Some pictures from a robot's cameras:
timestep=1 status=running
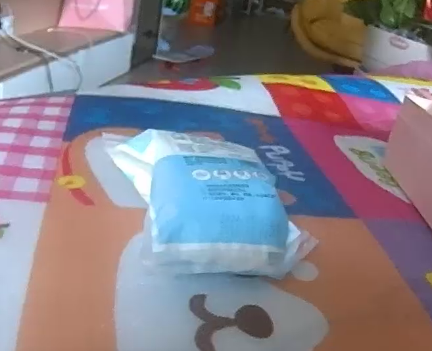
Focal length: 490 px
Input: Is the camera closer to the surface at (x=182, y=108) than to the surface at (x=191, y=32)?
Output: Yes
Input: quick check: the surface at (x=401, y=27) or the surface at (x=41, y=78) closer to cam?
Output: Pretty sure it's the surface at (x=401, y=27).
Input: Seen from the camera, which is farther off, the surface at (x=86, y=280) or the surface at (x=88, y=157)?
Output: That's the surface at (x=88, y=157).
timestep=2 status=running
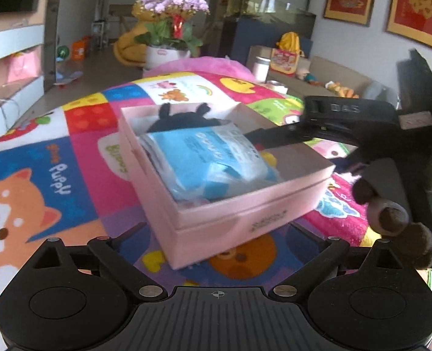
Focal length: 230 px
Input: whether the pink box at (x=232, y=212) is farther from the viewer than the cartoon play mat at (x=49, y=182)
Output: No
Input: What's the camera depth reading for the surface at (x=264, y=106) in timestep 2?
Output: 56.1 centimeters from the camera.
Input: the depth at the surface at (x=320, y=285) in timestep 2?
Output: Roughly 6.0 centimeters from the viewpoint.
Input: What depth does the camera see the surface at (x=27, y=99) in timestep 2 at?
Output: Its depth is about 133.9 centimeters.
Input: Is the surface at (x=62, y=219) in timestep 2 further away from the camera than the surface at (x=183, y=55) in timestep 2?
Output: No
